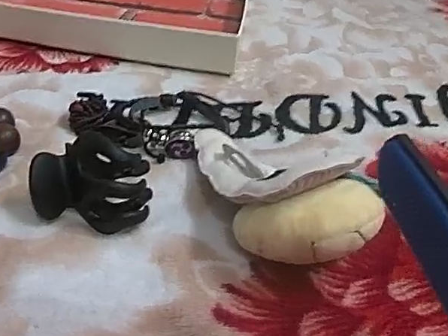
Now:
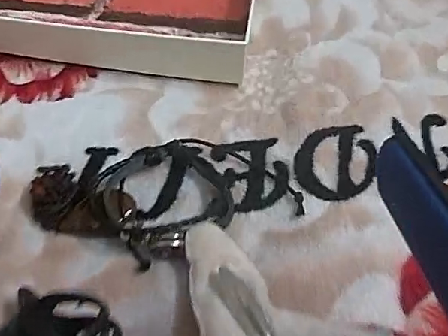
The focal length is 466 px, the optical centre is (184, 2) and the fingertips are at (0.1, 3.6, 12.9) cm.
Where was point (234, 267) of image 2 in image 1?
[234, 148]
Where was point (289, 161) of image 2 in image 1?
[271, 112]
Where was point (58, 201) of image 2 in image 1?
[93, 113]
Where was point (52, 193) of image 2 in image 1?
[89, 108]
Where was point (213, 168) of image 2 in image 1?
[214, 110]
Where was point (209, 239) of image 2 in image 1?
[213, 135]
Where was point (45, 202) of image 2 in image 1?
[82, 114]
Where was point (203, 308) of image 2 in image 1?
[211, 169]
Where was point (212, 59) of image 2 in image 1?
[212, 49]
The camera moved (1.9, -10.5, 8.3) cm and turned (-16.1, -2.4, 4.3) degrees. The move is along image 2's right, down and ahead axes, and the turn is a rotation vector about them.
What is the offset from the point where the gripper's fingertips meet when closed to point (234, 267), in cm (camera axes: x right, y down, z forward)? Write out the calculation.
Match in image 1: (234, 148)
Lens distortion: too large to triangulate
Depth ≈ 17.1 cm
Right of the camera ≈ 2.1 cm
Down from the camera ≈ 11.1 cm
From the fingertips = (right, down, depth) - fingertips = (2.1, 11.1, 17.1) - (0.1, 3.6, 12.9) = (2.0, 7.5, 4.2) cm
Between the fingers? no
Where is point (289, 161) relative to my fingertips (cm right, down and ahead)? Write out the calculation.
Match in image 1: (271, 112)
Lens distortion: large, but it has little effect on this depth
Without the rotation = (271, 112) rotated by (16.1, 2.4, -4.3) degrees = (292, -28)
Shift in y = -28 - 161 = -189 px
Pixels from centre = -28 - 2 = -30 px
Depth = (focal length × move down - pixels from centre × move ahead) / shift = (466 × (-10.5) - (-30) × 8.3) / (-189) = (-4893 - (-249)) / (-189) = -4644 / (-189) = 24.6 cm
Right of the camera ≈ 5.9 cm
Down from the camera ≈ 8.9 cm
From the fingertips = (right, down, depth) - fingertips = (5.9, 8.9, 24.6) - (0.1, 3.6, 12.9) = (5.8, 5.3, 11.7) cm
Between the fingers? no
